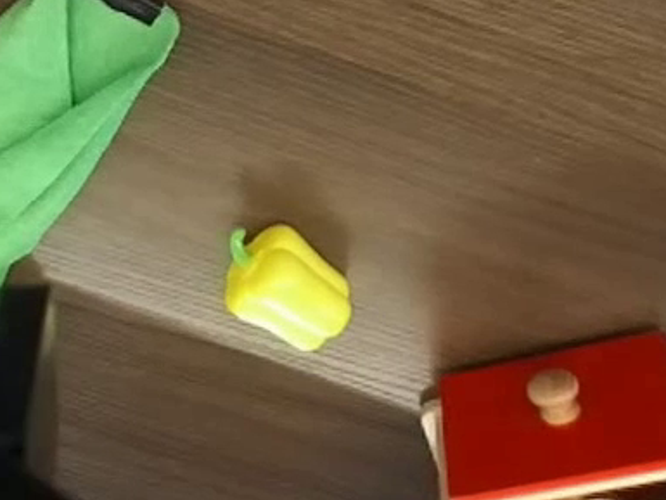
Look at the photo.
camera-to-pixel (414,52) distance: 58.3 cm
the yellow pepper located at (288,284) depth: 62.4 cm
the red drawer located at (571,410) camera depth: 64.0 cm
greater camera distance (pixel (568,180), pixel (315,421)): pixel (315,421)
